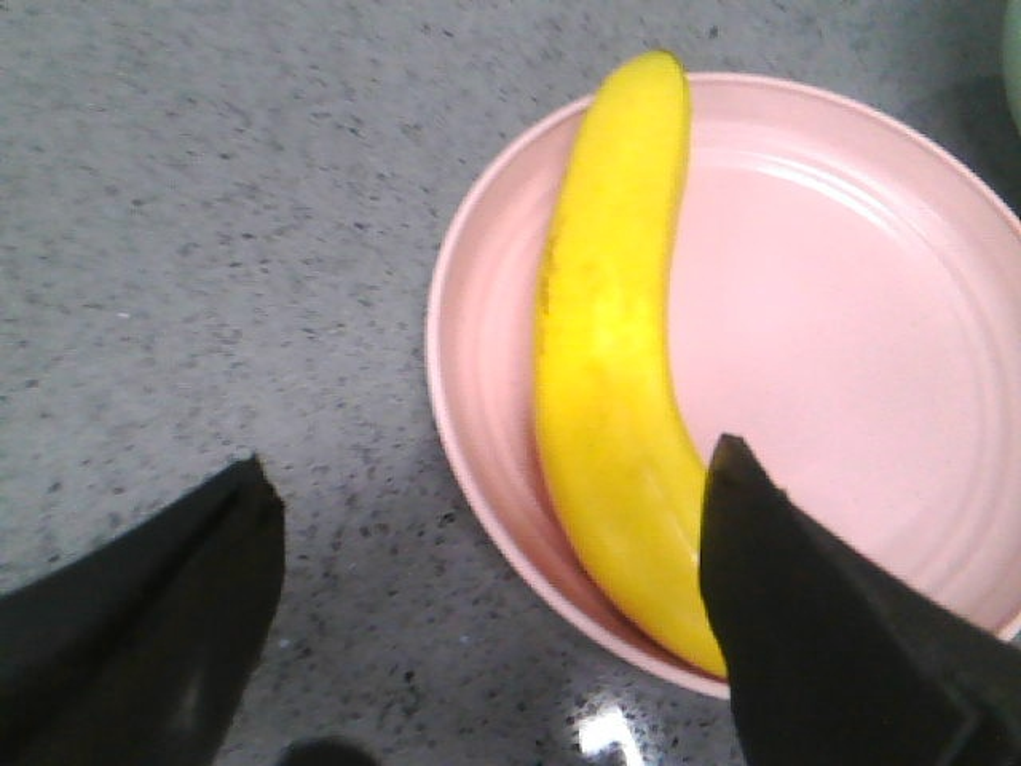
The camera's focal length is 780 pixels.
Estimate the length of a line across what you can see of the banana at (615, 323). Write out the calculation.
Real span ≈ 16.1 cm
Edges: (601, 88), (635, 625)
Span in the image = √((635 - 601)² + (625 - 88)²) = 538 px
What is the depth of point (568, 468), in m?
0.203
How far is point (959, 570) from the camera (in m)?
0.225
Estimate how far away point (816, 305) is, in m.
0.263
